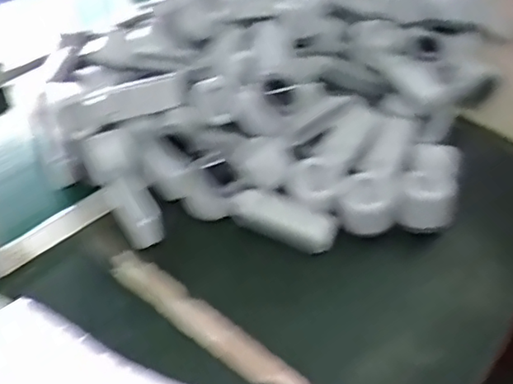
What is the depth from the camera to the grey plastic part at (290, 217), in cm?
66.7
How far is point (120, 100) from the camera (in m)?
0.709
